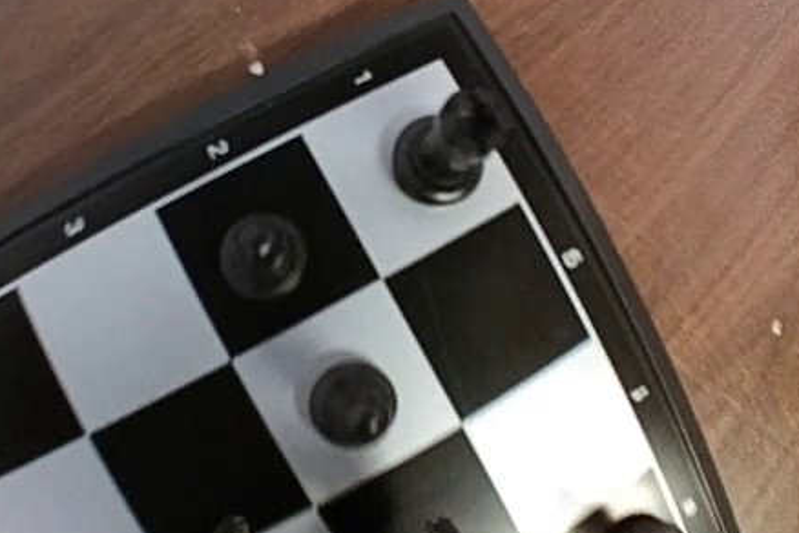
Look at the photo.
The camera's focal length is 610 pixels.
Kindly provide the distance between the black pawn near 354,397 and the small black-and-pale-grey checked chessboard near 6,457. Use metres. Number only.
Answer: 0.069
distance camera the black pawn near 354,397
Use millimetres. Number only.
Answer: 105
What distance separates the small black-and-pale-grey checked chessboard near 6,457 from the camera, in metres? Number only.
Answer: 0.103
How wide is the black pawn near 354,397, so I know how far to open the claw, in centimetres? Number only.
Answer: 1.6
